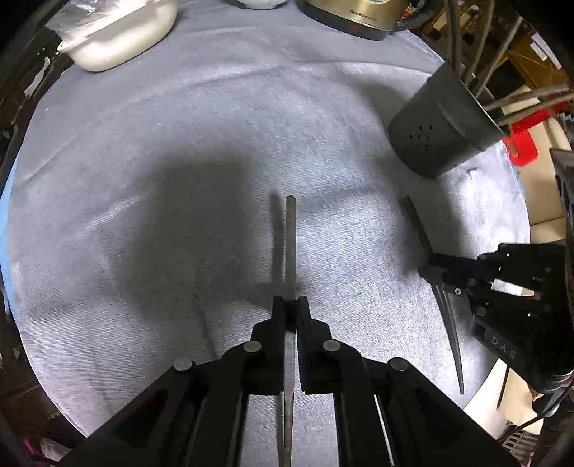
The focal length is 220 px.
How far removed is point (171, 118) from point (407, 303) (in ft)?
0.83

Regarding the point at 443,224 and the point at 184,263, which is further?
the point at 443,224

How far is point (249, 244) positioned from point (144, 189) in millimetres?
93

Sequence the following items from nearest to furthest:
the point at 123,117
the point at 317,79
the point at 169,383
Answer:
the point at 169,383, the point at 123,117, the point at 317,79

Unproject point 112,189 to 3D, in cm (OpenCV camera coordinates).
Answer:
(-14.1, -4.6, 13.3)

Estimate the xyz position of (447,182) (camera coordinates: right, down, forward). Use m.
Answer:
(0.174, -0.069, 0.184)

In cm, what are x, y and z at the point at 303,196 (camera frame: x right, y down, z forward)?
(1.3, -3.6, 15.6)

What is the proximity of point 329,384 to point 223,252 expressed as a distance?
0.10m

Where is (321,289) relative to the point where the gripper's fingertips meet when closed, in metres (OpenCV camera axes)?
(0.025, -0.005, 0.018)

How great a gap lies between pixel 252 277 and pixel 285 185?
0.226ft

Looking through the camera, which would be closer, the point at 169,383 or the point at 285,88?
the point at 169,383

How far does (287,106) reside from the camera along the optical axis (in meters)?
0.17

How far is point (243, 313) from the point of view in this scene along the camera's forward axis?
0.14m

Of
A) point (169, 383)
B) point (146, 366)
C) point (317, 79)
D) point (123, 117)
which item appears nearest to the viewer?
point (169, 383)

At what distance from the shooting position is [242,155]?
0.15 meters

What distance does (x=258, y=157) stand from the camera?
0.15 meters

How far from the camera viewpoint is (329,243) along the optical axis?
15.4 centimetres

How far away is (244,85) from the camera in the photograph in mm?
162

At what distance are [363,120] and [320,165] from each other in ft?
0.25

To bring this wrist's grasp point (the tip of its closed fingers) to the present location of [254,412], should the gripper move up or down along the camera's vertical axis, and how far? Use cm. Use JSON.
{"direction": "down", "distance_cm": 8.8}

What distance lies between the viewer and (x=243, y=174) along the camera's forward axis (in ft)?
0.49

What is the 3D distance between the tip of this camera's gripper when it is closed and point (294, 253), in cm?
3.3

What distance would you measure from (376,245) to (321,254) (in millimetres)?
45

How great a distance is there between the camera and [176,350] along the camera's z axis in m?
0.13

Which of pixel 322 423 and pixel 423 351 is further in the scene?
pixel 423 351

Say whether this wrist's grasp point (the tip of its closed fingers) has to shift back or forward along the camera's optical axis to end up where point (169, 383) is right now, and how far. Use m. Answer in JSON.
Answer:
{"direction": "back", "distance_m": 0.075}

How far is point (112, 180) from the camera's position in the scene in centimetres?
13.3
